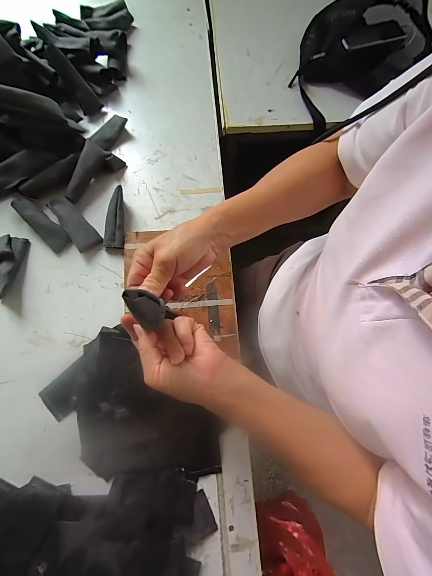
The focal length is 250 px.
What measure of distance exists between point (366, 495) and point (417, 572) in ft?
0.182

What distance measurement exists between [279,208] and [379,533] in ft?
1.048

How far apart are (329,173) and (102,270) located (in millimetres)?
373

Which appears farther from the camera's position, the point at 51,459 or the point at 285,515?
the point at 285,515

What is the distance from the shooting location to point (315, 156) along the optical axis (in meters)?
0.297

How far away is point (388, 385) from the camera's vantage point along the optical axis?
184 millimetres

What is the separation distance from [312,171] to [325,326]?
178 mm

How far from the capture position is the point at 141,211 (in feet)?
1.516

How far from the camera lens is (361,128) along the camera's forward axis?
0.259 m

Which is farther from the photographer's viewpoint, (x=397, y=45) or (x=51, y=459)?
(x=397, y=45)

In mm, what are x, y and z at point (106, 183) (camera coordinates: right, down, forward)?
(-205, -195, 472)

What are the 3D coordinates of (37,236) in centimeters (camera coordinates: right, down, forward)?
(-30.9, -8.8, 43.7)

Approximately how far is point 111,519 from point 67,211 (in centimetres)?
46.9

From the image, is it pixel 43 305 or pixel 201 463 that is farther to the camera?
pixel 43 305

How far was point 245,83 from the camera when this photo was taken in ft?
1.744

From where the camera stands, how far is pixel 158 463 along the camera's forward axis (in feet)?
1.214

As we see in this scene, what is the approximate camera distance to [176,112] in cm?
50.8

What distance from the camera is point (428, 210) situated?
17.5 cm

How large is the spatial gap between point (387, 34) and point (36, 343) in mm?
859

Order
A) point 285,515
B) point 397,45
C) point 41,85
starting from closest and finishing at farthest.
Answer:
point 41,85
point 397,45
point 285,515

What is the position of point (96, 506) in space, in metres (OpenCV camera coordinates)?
(-0.164, 0.303, 0.349)

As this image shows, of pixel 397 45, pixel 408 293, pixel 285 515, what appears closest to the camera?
pixel 408 293

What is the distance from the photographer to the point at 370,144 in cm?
24.3
